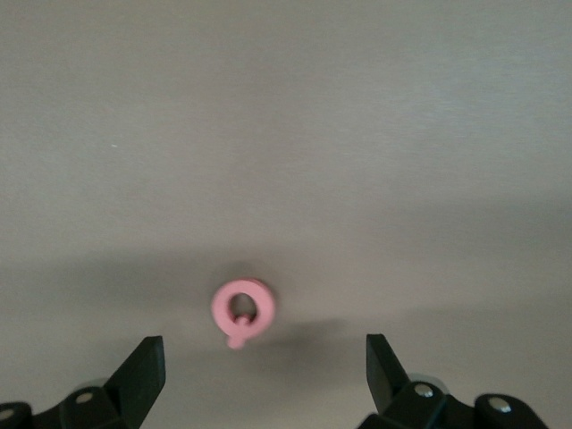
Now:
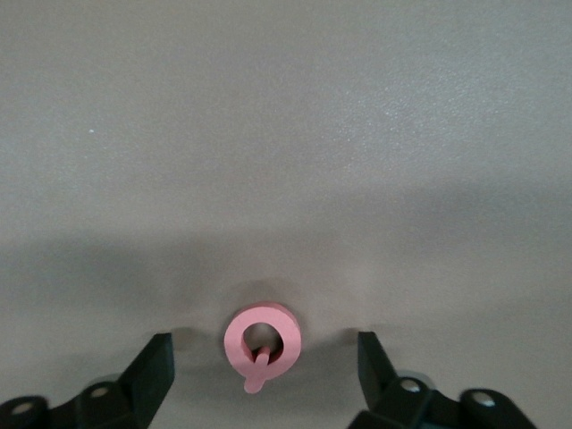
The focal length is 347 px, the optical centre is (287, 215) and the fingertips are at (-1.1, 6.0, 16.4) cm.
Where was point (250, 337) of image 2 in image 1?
[233, 305]
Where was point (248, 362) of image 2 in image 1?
[231, 324]
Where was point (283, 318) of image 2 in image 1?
[260, 291]
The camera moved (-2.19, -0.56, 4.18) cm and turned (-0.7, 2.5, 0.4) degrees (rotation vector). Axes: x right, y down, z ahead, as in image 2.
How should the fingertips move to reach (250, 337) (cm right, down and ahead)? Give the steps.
In image 1: (233, 305)
Lens distortion: small
With the camera's turn undone = (233, 305) rotated by (0.7, -2.5, -0.4) degrees = (218, 302)
Disparity in y = 302 − 337 = -35 px
Pixels from centre = 302 − 215 = 87 px
Depth = (focal length × move down − pixels from centre × move ahead) / disparity = (347 × (-0.56) − 87 × 4.18) / (-35) = (-194.32 − 363.66) / (-35) = -557.98 / (-35) = 15.9 cm
Right of the camera = (x − centre x) × depth / focal length = (250 − 287) × 15.9 / 347 = -1.7 cm
Down from the camera = (y − centre y) × depth / focal length = (337 − 215) × 15.9 / 347 = 5.6 cm
From the fingertips = (right, down, depth) − fingertips = (-1.7, 5.6, 15.9) − (-1.1, 6.0, 16.4) = (-0.6, -0.4, -0.5) cm
Would closing now pinch that exact spot? yes
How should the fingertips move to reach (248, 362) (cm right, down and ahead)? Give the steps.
In image 1: (231, 324)
Lens distortion: small
With the camera's turn undone = (231, 324) rotated by (0.7, -2.5, -0.4) degrees = (216, 321)
Disparity in y = 321 − 362 = -41 px
Pixels from centre = 321 − 215 = 106 px
Depth = (focal length × move down − pixels from centre × move ahead) / disparity = (347 × (-0.56) − 106 × 4.18) / (-41) = (-194.32 − 443.08) / (-41) = -637.4 / (-41) = 15.5 cm
Right of the camera = (x − centre x) × depth / focal length = (248 − 287) × 15.5 / 347 = -1.7 cm
Down from the camera = (y − centre y) × depth / focal length = (362 − 215) × 15.5 / 347 = 6.6 cm
From the fingertips = (right, down, depth) − fingertips = (-1.7, 6.6, 15.5) − (-1.1, 6.0, 16.4) = (-0.6, 0.6, -0.9) cm
Would closing now pinch that exact spot? yes
